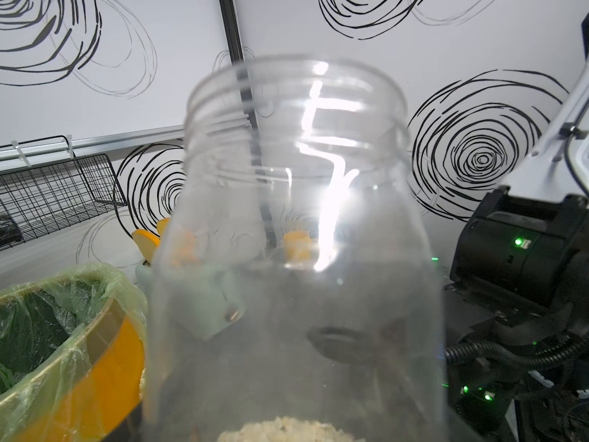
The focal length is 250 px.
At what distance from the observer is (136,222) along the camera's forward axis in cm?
61.8

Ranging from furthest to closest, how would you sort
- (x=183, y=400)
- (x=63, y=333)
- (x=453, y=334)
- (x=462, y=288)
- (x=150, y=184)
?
(x=150, y=184), (x=63, y=333), (x=462, y=288), (x=453, y=334), (x=183, y=400)

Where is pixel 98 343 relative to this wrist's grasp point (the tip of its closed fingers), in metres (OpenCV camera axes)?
(-0.165, 0.046, 0.111)

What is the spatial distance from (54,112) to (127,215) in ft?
0.769

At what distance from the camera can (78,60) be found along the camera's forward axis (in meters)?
0.498

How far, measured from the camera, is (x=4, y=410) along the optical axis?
0.146 metres

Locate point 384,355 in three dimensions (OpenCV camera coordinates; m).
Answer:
(0.084, 0.118, 0.233)

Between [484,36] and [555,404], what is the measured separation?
0.589 metres

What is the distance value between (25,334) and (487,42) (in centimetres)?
87.3

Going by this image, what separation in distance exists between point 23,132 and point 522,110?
0.960m

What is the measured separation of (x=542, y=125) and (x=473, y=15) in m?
0.246

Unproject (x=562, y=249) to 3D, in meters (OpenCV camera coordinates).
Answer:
(0.187, 0.019, 0.177)

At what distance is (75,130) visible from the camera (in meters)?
0.500

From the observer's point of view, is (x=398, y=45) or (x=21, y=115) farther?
(x=398, y=45)

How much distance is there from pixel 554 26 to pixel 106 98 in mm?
885

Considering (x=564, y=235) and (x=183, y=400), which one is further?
(x=564, y=235)

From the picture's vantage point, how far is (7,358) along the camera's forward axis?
28.1 centimetres

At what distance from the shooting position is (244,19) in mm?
763

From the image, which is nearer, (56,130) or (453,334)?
(453,334)

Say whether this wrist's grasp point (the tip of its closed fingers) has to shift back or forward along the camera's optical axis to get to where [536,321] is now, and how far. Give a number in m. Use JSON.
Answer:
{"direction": "forward", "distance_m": 0.088}

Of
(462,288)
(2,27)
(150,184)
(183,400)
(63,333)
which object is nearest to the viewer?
(183,400)

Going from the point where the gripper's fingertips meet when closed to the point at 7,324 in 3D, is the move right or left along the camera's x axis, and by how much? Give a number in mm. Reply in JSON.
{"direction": "left", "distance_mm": 337}

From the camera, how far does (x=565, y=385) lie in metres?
0.336

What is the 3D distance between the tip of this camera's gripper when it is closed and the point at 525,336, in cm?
19.0

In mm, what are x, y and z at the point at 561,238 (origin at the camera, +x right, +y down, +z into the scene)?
(189, 12, 180)

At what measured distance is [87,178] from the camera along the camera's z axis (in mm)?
523

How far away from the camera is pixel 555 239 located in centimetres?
18.2
